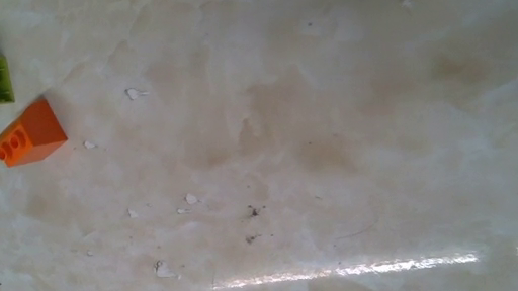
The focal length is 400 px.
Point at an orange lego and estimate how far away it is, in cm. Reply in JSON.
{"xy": [35, 134], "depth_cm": 25.2}
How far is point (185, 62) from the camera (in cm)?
22.1
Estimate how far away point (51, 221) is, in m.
0.300
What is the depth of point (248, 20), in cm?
20.1
